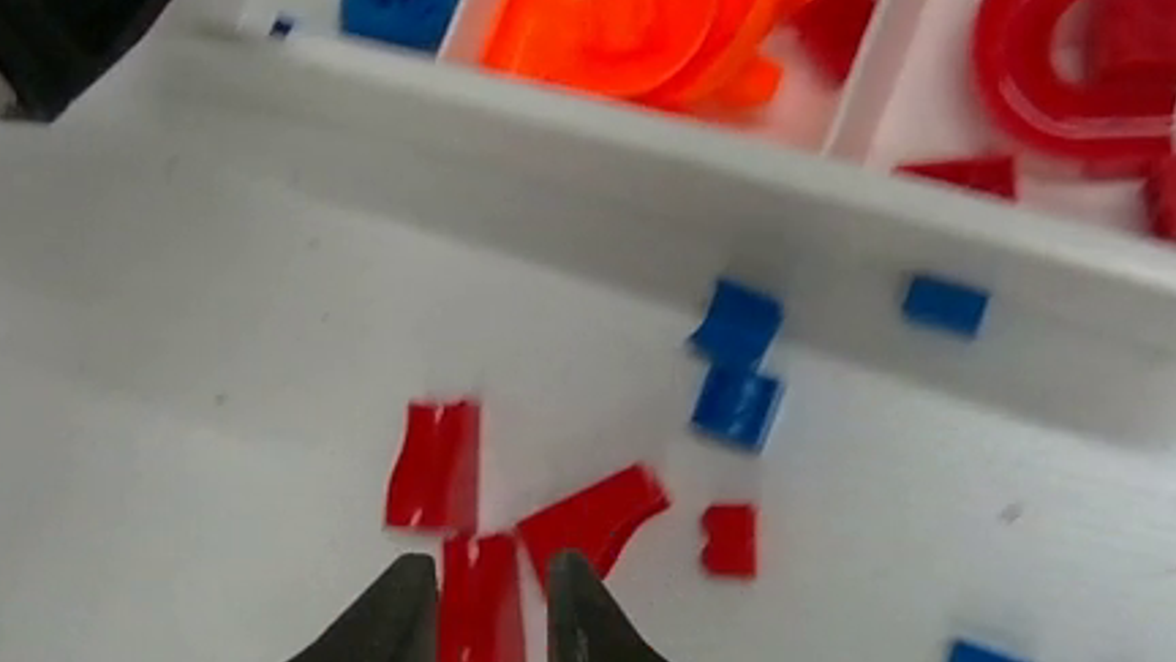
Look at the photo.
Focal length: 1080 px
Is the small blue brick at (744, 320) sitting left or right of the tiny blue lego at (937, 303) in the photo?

left

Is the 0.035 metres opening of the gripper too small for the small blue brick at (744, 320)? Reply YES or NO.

NO

